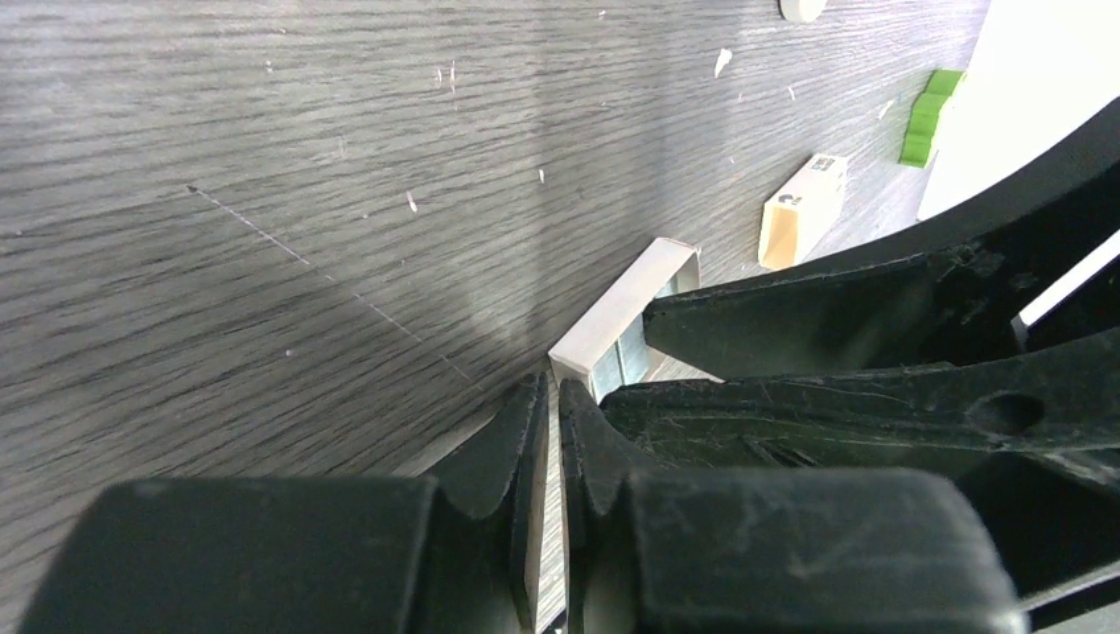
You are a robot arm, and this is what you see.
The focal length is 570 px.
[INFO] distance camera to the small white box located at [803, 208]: 23.3 centimeters
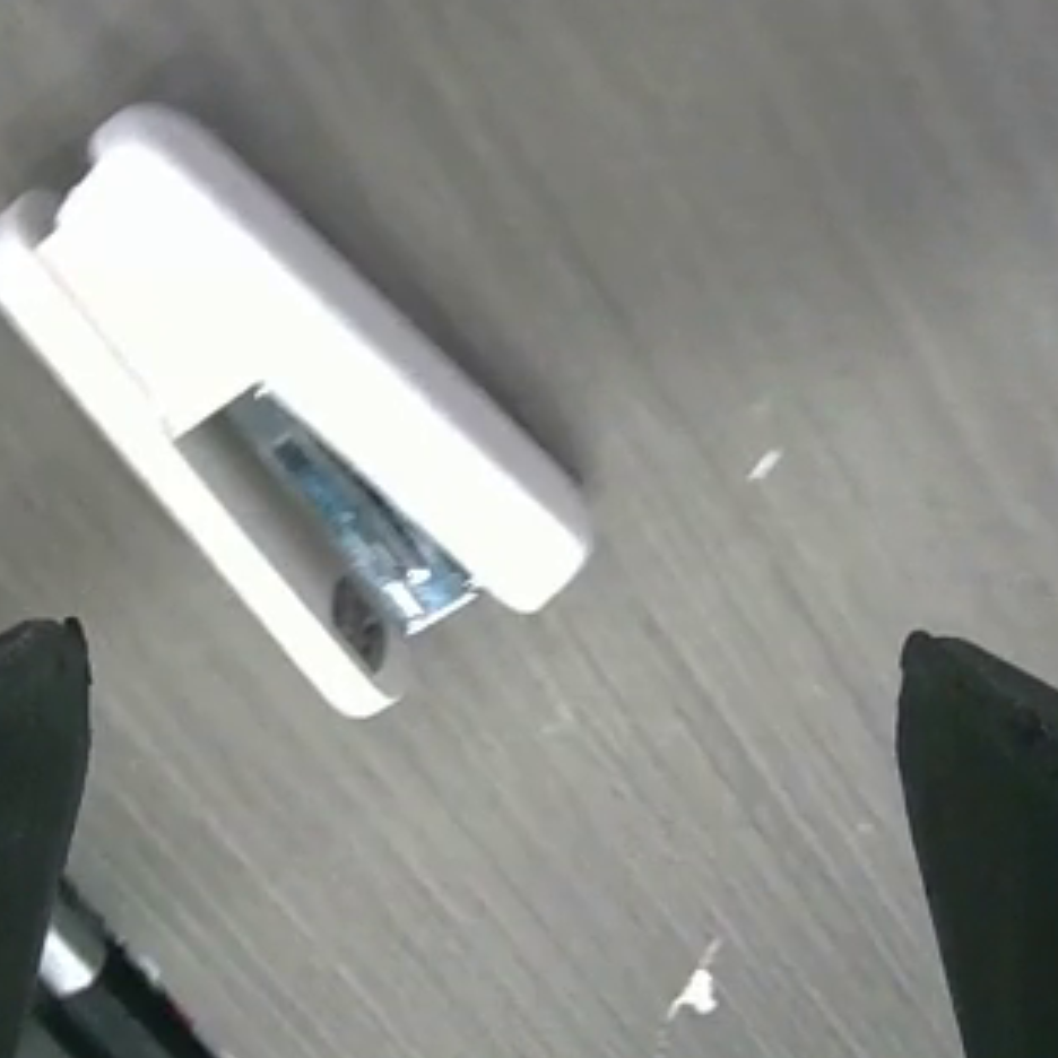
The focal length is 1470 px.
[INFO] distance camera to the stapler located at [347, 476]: 25.7 centimeters
